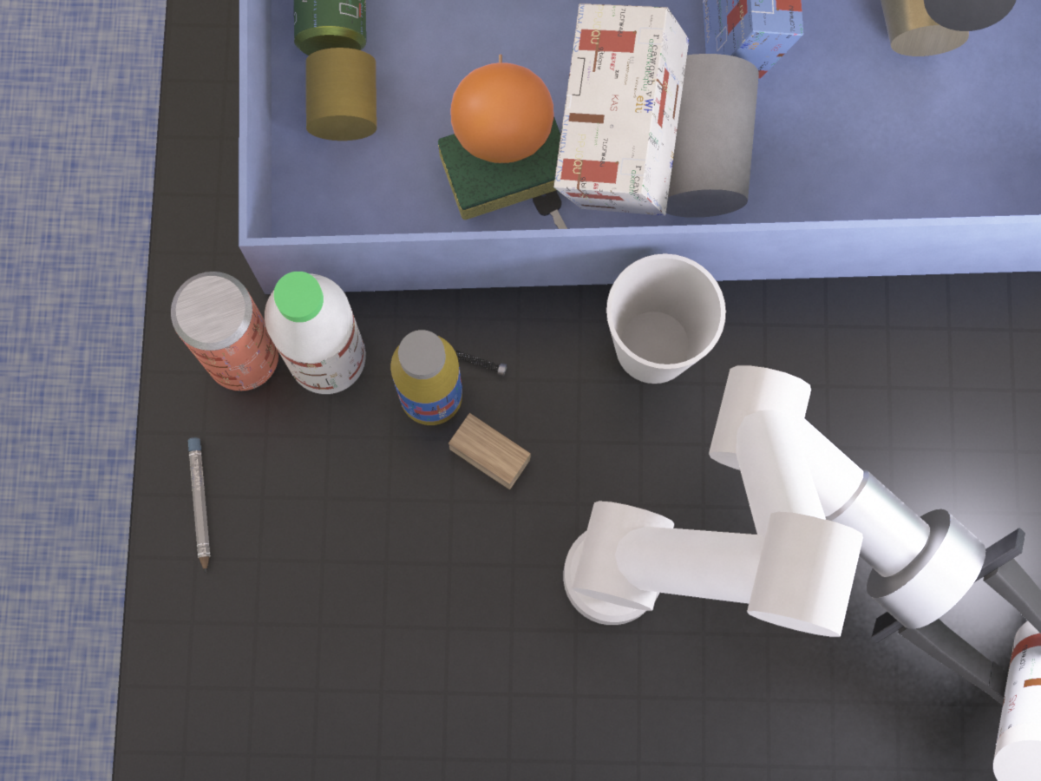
### The box @ (622, 108) is how far from the camera? Measure in metres. Format: JSON
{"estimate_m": 1.110}

### Let me know the depth of the spot at (161, 473). Measure in metres. Format: JSON
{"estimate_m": 1.205}

### camera to the bottle @ (315, 332) distance pls
Measure in metres. Format: JSON
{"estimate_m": 1.085}

### Which sits further from the lens, the spot at (716, 552) or the cup @ (664, 316)? Format: JSON
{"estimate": "cup @ (664, 316)"}

